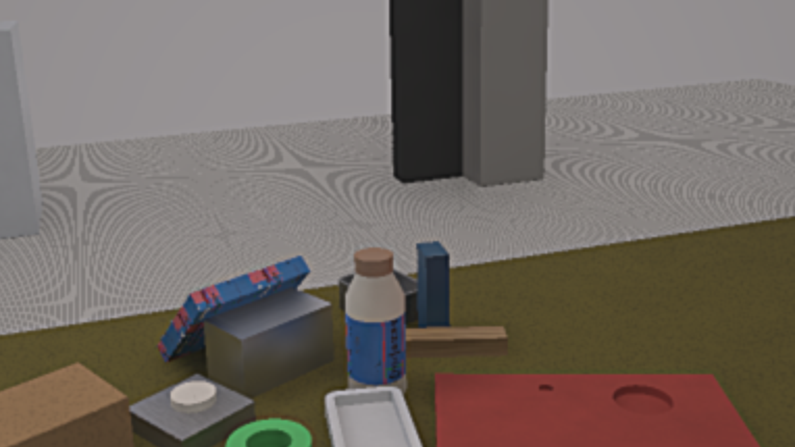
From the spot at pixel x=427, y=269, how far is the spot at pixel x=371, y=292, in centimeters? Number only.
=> 10.9
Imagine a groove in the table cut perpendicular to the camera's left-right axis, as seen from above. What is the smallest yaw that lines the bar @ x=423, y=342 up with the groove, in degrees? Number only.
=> 89
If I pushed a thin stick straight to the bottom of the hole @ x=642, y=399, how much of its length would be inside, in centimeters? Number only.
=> 0.7
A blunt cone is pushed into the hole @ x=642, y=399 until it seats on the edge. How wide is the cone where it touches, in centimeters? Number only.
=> 4.3
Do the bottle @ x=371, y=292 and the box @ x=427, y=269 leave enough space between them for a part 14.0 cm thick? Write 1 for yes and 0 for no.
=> 0
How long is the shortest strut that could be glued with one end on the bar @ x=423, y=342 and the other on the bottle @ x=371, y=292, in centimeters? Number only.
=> 3.1
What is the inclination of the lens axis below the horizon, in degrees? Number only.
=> 19
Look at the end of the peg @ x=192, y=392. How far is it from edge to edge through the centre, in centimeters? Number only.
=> 3.4
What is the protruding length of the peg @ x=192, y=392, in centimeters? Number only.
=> 0.8
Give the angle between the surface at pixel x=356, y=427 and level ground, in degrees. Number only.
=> 0
